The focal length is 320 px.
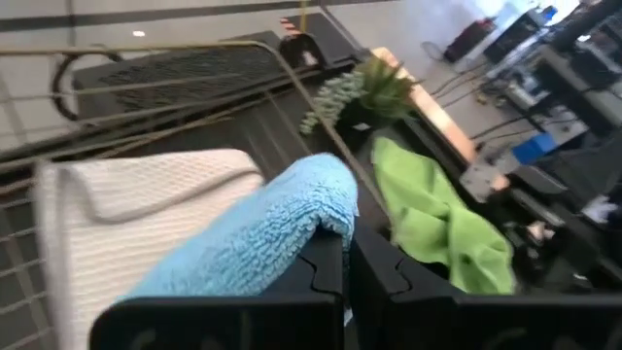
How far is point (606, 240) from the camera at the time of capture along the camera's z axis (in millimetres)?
223

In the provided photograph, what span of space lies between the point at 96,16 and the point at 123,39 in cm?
16.5

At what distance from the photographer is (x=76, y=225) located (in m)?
0.24

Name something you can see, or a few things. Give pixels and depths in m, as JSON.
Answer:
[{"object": "folded white-grey towel", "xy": [137, 219], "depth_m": 0.259}]

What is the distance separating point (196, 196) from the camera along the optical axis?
11.34 inches

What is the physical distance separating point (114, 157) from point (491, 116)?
130.59 inches

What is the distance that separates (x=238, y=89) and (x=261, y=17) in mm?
1928

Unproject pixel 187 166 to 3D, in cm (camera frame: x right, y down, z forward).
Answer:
(-11.8, -1.0, 29.3)

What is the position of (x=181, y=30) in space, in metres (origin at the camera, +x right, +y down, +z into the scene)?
(-0.705, -0.785, 1.665)

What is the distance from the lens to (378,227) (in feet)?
1.33

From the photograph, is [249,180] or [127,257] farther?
[249,180]

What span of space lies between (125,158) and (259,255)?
244 mm

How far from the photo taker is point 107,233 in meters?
0.24

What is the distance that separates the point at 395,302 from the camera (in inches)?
2.22

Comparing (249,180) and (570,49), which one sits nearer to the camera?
(249,180)

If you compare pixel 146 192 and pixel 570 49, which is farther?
pixel 570 49

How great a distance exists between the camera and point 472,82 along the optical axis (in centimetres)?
313.6

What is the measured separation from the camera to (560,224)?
0.782 ft
